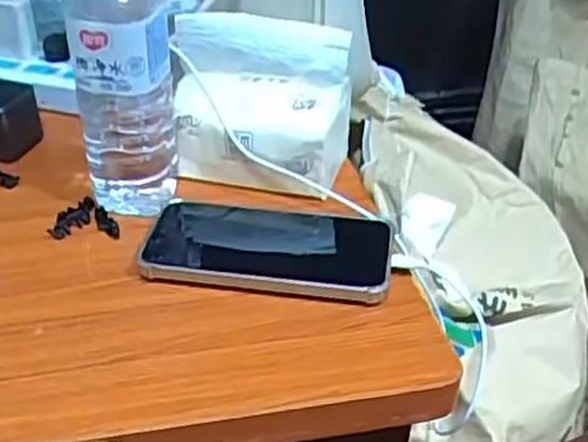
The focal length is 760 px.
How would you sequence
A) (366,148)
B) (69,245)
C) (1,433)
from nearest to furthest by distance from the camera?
(1,433) → (69,245) → (366,148)

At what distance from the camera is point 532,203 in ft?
2.548

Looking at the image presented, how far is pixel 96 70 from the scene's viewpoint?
1.617 feet

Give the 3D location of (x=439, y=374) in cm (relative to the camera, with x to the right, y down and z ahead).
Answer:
(8.5, 9.0, 44.5)

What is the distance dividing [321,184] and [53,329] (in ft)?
0.763

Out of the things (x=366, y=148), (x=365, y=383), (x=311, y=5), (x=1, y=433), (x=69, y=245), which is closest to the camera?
(x=1, y=433)

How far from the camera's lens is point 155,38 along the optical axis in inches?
19.56

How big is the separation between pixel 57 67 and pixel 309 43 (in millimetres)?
253

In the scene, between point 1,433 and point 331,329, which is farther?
point 331,329

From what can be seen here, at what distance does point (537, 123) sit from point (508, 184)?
25.3cm

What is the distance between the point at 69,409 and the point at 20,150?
0.303 m

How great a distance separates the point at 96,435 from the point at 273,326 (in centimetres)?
13.2

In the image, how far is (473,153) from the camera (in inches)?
31.53

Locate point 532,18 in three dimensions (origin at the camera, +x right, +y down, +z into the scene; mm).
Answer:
(359, -303, 1227)

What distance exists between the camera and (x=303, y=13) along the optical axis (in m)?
0.687

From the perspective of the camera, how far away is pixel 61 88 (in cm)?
67.7

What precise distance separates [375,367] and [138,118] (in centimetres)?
24.7

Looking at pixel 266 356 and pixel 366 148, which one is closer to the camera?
pixel 266 356

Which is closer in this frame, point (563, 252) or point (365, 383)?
point (365, 383)

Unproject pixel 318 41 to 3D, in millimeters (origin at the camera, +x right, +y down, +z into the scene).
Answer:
(16, -127, 561)

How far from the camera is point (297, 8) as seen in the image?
67.6cm

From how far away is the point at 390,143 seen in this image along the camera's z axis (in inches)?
30.40

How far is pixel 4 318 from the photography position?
0.474 metres
